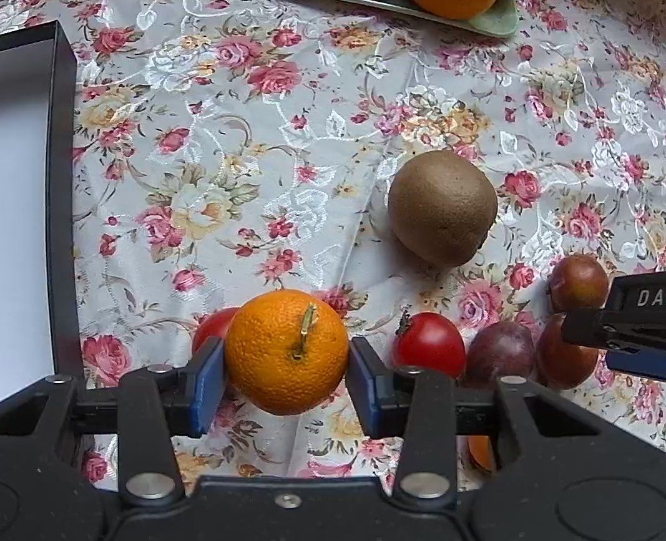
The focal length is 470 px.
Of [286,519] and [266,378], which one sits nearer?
[286,519]

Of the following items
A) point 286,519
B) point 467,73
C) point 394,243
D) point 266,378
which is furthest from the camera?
point 467,73

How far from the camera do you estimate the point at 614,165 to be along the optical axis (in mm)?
280

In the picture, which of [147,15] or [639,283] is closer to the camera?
[639,283]

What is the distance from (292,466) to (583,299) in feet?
0.556

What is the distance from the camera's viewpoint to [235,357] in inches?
5.25

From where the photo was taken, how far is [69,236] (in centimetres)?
19.7

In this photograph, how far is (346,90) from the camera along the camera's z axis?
25.4 centimetres

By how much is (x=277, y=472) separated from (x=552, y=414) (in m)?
0.141

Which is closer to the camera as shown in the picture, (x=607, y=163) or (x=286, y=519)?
(x=286, y=519)

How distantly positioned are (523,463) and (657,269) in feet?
0.934

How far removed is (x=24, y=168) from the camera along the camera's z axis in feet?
0.674

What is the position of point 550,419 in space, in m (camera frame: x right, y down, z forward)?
(0.045, 0.031, 0.086)

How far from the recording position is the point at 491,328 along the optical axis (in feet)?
0.714

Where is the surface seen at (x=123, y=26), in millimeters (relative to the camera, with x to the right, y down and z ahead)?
(-128, -151, 240)

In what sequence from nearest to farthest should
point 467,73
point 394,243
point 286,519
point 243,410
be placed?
point 286,519
point 243,410
point 394,243
point 467,73

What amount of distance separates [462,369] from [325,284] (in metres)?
0.078

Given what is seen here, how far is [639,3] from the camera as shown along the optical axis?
1.079 feet

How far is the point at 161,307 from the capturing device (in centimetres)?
20.9

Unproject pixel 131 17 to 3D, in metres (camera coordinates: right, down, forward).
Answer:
(-0.124, -0.158, 0.242)

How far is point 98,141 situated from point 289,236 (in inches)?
4.56

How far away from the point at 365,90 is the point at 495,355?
0.162 metres

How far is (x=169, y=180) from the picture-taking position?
22.3 cm
